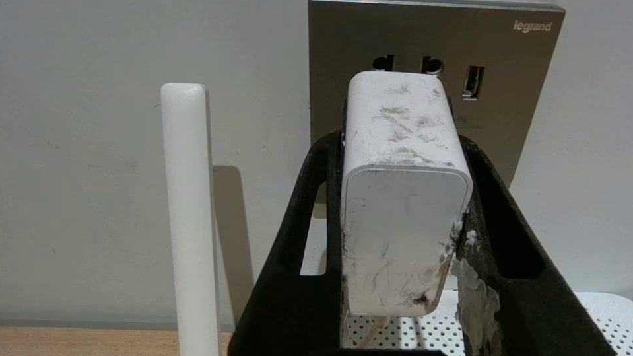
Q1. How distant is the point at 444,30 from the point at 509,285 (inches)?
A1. Close to 4in.

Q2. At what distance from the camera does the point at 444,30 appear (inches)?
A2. Close to 6in.

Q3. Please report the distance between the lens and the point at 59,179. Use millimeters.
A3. Estimated at 202mm.

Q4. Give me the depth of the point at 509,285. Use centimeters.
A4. Looks like 8cm.

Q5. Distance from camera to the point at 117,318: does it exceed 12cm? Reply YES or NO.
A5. YES.

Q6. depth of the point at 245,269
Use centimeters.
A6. About 23cm from the camera.

